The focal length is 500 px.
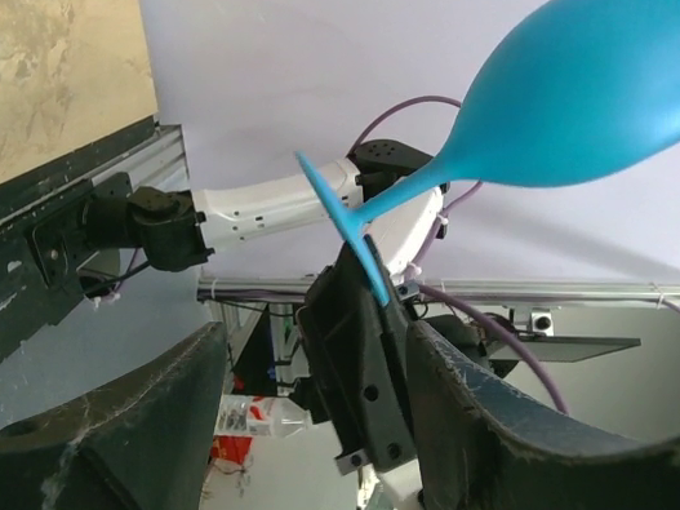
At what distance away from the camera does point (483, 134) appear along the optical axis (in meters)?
0.202

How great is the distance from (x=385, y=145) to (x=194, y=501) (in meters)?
0.551

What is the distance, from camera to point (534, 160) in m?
0.198

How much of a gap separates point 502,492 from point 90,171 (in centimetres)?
66.5

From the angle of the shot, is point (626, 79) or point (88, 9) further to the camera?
point (88, 9)

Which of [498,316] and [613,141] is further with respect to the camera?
[498,316]

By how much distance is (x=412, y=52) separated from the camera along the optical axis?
2.409 feet

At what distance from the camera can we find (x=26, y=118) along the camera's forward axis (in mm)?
507

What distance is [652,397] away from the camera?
7.500ft

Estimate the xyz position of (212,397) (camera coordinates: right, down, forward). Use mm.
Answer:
(-32, 36, 127)

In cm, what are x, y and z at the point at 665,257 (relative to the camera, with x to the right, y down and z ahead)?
(55.6, 0.4, 84.5)

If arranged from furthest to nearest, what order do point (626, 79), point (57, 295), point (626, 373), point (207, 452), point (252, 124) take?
point (626, 373), point (252, 124), point (57, 295), point (626, 79), point (207, 452)

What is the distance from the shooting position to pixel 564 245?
857mm

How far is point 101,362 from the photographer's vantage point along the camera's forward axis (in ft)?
2.095

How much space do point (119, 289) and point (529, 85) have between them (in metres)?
0.618

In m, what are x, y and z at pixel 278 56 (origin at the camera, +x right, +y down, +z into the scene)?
(-0.095, -0.306, 0.764)

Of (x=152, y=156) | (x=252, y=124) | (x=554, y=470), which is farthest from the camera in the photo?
(x=252, y=124)

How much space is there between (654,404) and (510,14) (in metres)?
2.267

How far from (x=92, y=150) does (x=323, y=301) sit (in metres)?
0.478

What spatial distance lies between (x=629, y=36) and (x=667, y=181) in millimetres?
736

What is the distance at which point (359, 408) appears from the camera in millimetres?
268

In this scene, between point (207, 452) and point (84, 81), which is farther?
point (84, 81)

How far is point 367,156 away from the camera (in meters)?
0.602
